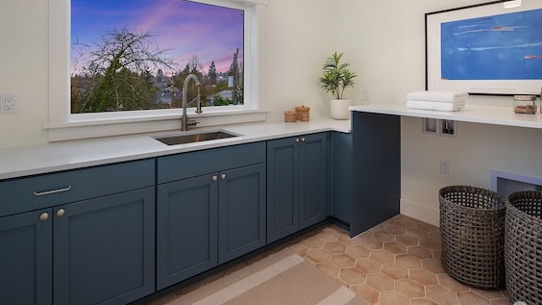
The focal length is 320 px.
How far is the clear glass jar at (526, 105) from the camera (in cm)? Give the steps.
Endpoints: (513, 104), (536, 105)
Physical span ≈ 14.7 cm
Apparent span = √((536 - 513)² + (105 - 104)²) = 23 px
Distance from the camera = focal length · physical span / apparent span = 320 · 14.7 / 23 = 204.5 cm
